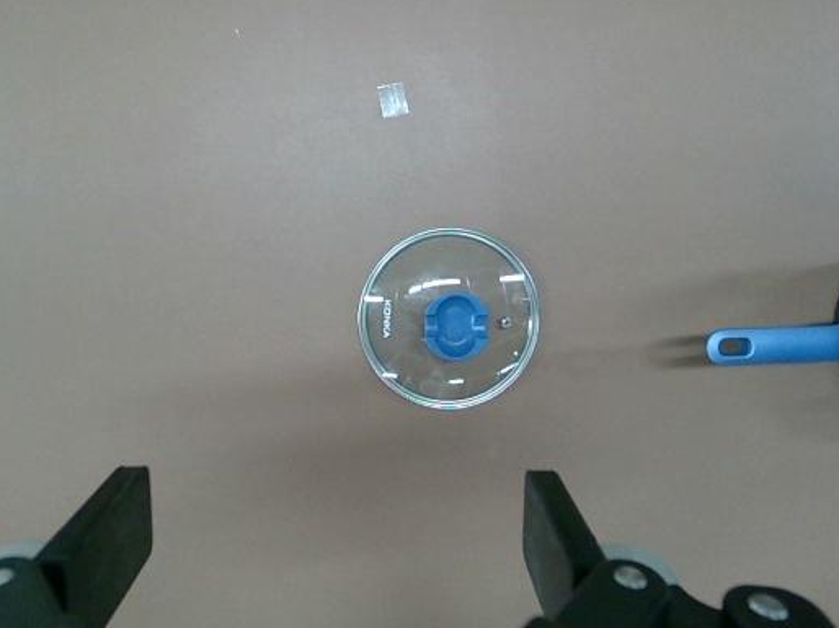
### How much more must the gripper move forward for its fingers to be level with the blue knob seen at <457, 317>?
0.395 meters

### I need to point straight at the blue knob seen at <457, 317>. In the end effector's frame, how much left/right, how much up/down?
right by 0.078 meters, down by 0.038 meters

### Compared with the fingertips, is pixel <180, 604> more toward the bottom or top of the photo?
bottom

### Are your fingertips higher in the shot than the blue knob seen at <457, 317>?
no

